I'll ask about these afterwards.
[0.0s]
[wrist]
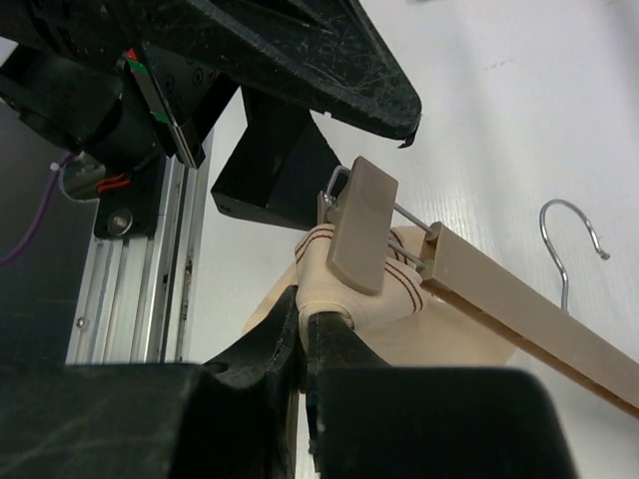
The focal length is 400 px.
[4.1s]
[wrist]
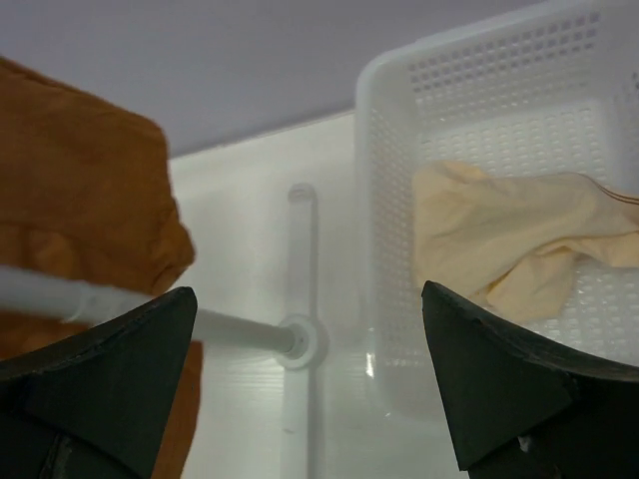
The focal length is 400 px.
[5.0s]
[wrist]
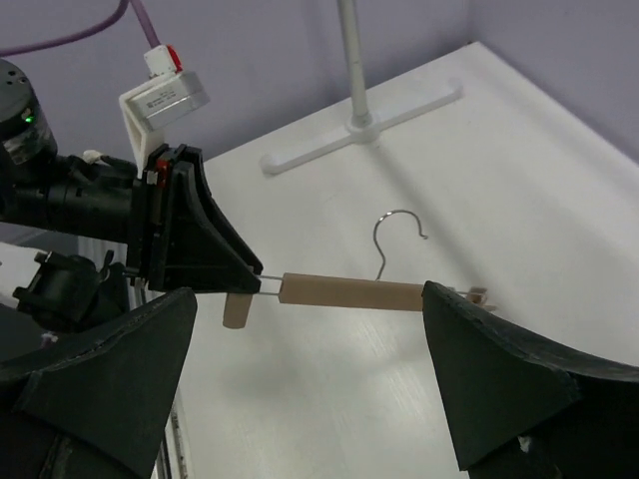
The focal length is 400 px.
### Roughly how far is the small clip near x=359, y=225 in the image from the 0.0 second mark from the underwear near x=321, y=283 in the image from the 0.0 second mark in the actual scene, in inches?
~1.1 inches.

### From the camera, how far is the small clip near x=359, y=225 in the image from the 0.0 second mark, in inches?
~5.3 inches.

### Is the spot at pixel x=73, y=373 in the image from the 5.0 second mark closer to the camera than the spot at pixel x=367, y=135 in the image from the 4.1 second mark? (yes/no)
Yes.

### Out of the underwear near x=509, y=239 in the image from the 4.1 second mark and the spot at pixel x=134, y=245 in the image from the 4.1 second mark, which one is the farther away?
The underwear near x=509, y=239 in the image from the 4.1 second mark.

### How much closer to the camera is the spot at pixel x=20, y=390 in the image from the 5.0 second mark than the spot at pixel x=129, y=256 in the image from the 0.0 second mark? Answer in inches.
13.1 inches.

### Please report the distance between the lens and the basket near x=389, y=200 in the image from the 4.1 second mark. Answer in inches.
~14.7 inches.

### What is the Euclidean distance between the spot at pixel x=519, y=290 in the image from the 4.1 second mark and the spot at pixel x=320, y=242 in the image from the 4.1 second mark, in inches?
~8.3 inches.

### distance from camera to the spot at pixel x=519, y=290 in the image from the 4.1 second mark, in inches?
~13.6 inches.

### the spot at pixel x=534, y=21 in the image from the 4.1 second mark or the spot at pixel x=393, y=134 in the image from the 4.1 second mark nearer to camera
The spot at pixel x=534, y=21 in the image from the 4.1 second mark.

